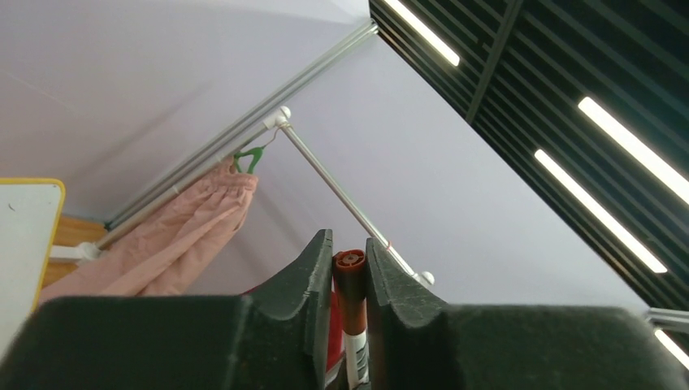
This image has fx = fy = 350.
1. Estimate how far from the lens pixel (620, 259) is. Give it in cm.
264.0 centimetres
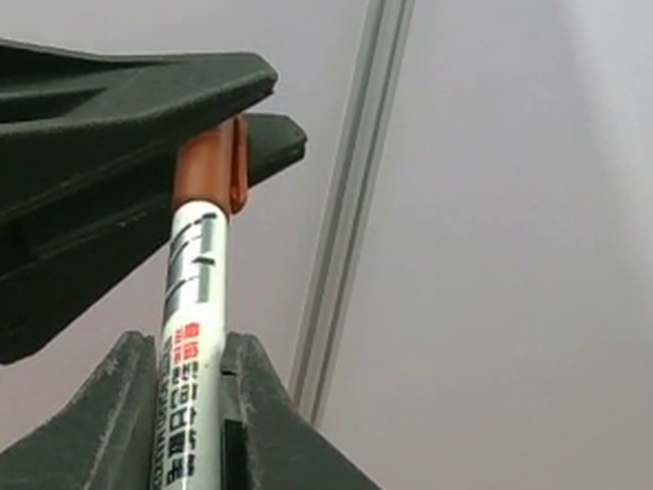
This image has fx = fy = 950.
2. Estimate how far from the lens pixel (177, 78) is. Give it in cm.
19.3 centimetres
